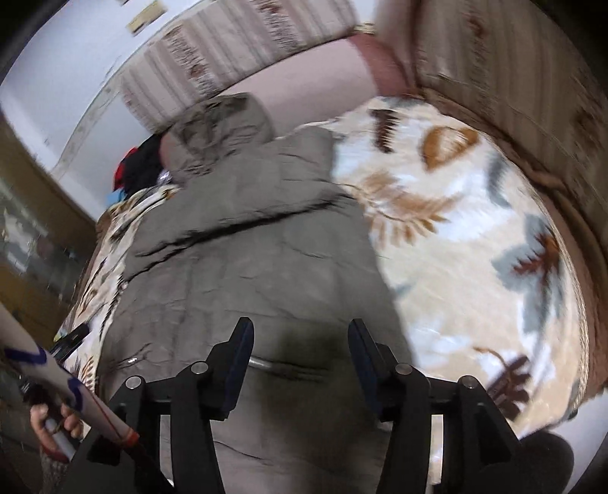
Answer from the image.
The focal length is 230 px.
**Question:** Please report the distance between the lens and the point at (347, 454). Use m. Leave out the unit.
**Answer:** 0.125

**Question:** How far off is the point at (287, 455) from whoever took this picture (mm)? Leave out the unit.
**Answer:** 140

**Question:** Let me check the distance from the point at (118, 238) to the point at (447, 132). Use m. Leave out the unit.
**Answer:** 1.030

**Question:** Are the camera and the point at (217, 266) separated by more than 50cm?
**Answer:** no

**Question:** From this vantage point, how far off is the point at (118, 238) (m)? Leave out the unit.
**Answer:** 0.679

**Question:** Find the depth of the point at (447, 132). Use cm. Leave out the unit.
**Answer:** 31.1

